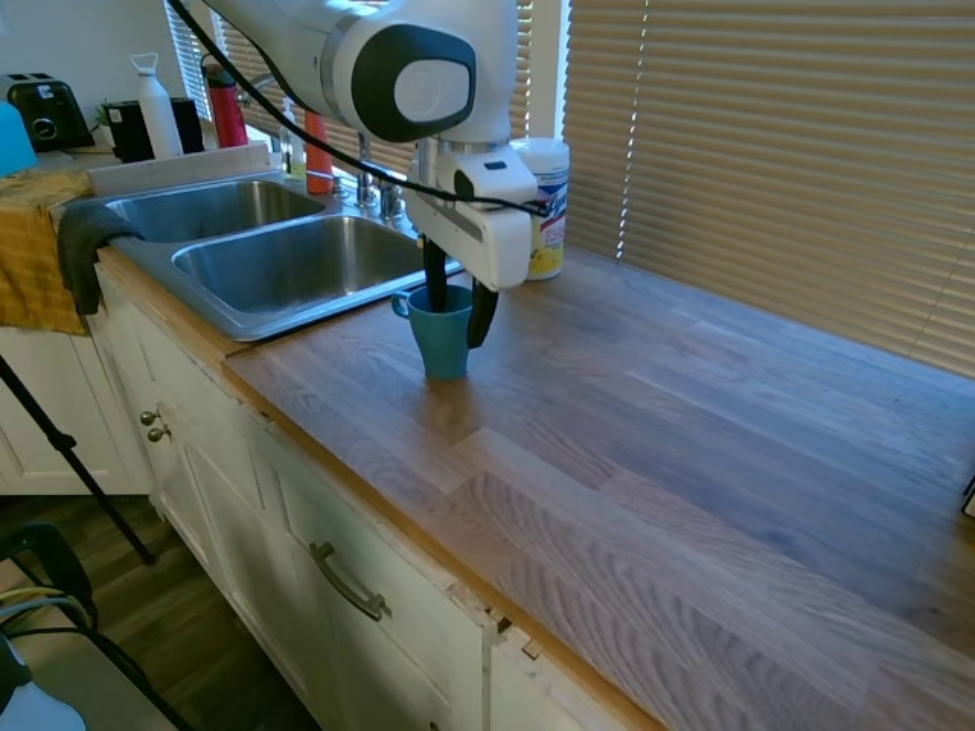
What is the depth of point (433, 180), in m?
0.561
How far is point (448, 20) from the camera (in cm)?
46.2
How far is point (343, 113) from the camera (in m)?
0.475
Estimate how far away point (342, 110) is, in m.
0.472
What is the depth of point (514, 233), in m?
0.538
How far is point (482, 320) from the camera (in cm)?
62.9
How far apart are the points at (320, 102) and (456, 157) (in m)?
0.121
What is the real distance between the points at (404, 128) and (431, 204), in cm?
16.5
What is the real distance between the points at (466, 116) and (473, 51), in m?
0.048
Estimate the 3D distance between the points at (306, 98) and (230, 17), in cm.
7.7
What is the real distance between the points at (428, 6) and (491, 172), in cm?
13.5
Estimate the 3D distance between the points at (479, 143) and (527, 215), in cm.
7.6
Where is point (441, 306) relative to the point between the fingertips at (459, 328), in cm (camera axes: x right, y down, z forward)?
-2.3, -2.7, 2.1
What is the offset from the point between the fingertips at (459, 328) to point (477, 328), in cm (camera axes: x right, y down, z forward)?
2.2, 0.4, -5.8
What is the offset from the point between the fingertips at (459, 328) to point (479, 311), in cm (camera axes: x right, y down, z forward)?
2.4, -1.3, -7.5
